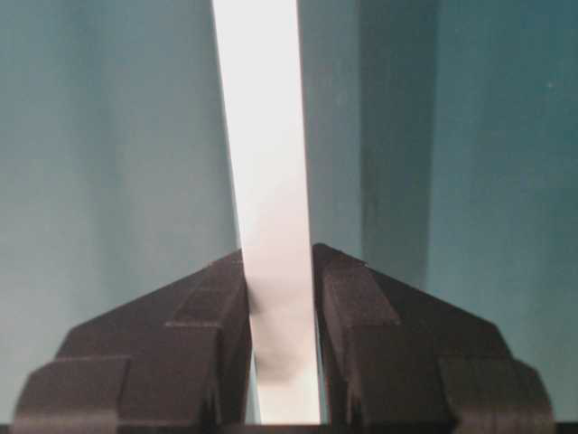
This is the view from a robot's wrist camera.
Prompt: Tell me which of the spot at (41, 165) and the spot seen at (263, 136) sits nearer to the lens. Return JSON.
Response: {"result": "spot seen at (263, 136)"}

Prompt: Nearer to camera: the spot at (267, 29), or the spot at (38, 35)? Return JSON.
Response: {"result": "spot at (267, 29)"}

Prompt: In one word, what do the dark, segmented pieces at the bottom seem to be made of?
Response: Rubber

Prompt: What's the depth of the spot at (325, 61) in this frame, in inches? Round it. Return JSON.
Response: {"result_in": 10}

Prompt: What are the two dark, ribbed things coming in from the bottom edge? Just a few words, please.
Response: Gripper fingers

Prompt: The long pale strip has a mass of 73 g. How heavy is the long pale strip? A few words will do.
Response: 73 g

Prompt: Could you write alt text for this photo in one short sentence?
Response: A dark two-fingered gripper with a long, pale strip between its fingers against a blurry teal background.

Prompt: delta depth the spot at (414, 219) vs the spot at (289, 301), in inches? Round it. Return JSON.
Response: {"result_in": 6}

